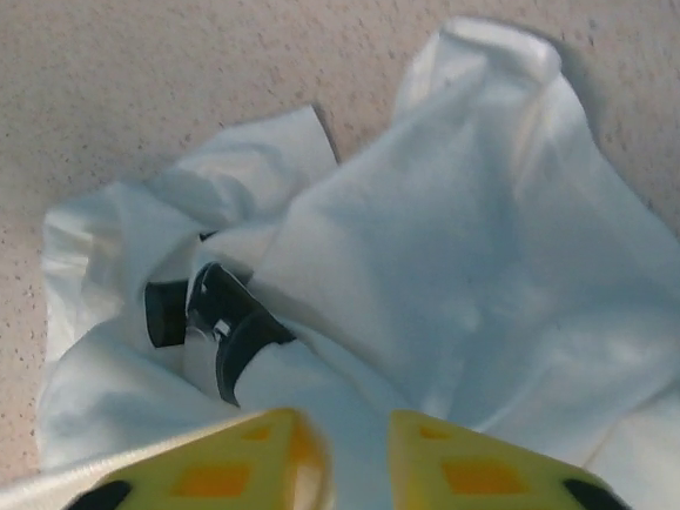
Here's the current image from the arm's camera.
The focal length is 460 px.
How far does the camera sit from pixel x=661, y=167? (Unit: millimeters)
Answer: approximately 221 millimeters
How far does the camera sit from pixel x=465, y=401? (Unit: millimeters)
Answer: approximately 195 millimeters
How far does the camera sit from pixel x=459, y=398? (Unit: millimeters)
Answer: approximately 194 millimeters
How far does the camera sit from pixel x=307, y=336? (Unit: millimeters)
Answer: approximately 193 millimeters
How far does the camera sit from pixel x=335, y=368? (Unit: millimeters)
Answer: approximately 186 millimeters
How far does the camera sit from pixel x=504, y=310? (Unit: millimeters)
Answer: approximately 223 millimeters
